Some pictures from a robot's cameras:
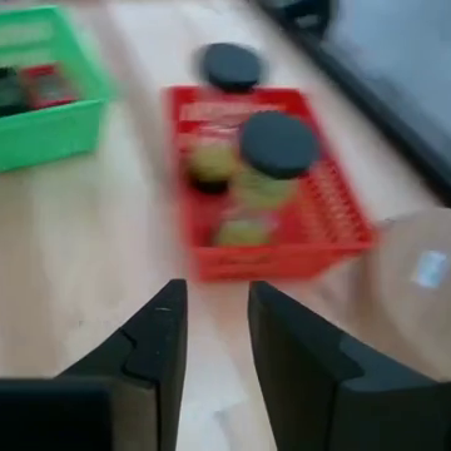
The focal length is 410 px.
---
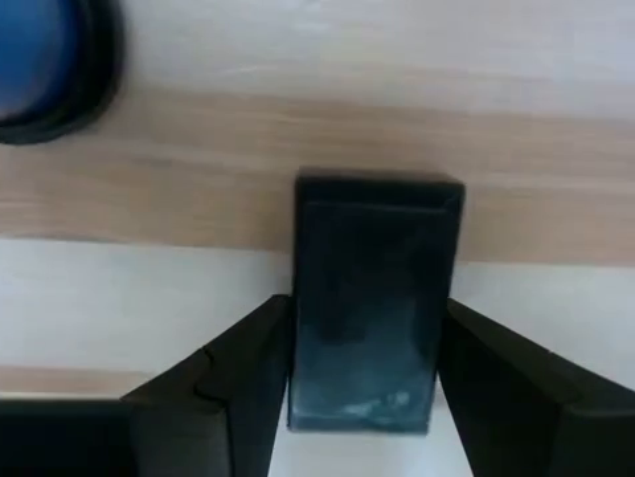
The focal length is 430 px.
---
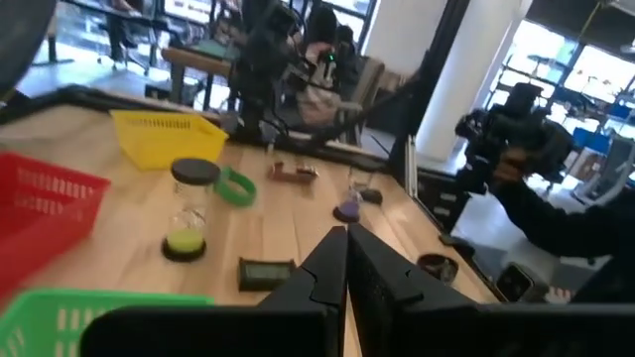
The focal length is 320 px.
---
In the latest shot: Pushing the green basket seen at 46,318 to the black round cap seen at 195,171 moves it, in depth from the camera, farther
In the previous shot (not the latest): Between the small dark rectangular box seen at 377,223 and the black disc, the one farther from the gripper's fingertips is the black disc.
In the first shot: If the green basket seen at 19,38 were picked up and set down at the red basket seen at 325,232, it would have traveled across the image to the right.
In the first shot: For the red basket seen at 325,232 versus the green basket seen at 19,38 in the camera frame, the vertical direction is down.
